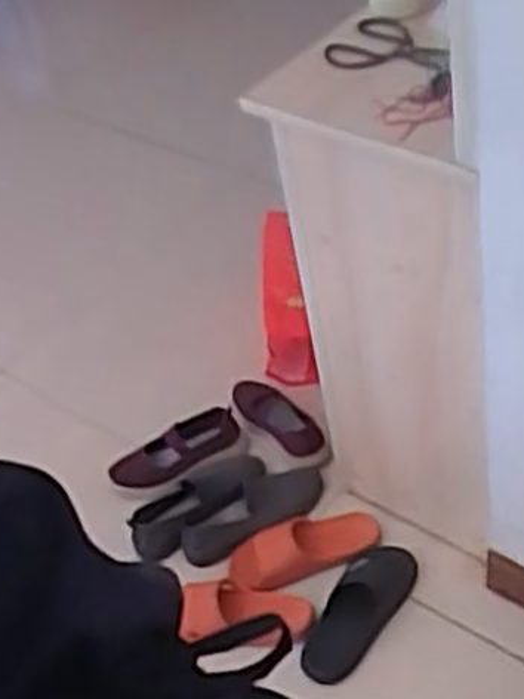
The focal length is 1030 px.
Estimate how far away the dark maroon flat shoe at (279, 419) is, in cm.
182.3
